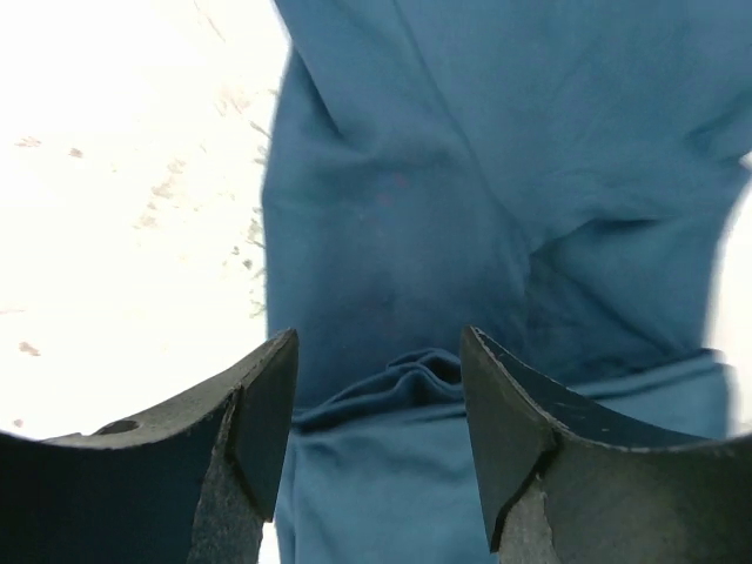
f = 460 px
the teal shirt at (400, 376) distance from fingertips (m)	0.061
